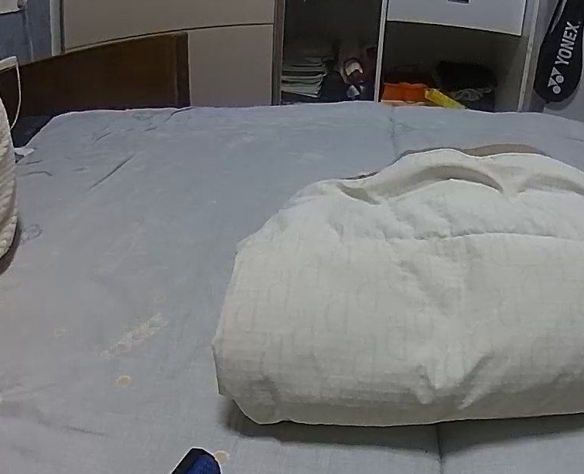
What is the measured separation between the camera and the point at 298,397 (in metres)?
0.265

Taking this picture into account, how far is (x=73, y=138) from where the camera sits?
1.195 meters

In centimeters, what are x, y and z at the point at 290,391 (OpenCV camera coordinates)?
(-0.3, 8.8, 26.6)

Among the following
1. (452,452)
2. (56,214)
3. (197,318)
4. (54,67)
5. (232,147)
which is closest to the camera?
(452,452)

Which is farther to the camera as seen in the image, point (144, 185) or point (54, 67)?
point (54, 67)

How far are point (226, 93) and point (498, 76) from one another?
1087mm

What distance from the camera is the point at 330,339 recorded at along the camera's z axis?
0.268m

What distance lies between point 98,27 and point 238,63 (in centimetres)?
62.6

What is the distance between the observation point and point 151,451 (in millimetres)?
272

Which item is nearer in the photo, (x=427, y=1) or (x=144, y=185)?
(x=144, y=185)

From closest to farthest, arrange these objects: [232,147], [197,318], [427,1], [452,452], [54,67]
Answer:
1. [452,452]
2. [197,318]
3. [232,147]
4. [54,67]
5. [427,1]

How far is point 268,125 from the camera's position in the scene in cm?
99.6

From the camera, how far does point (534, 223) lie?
0.289 m

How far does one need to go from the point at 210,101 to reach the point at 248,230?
1277 mm

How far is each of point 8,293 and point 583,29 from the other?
2252 millimetres

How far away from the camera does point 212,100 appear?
1.689 m

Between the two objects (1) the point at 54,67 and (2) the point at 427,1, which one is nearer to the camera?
(1) the point at 54,67

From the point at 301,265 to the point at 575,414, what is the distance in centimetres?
21.0

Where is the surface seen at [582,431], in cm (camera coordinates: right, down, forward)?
(18.5, 12.4, 24.8)

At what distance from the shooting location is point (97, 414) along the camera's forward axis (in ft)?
1.002

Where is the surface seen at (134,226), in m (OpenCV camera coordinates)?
(-0.210, -0.021, 0.611)

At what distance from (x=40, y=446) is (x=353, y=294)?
0.802 ft

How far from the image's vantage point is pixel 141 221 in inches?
24.59
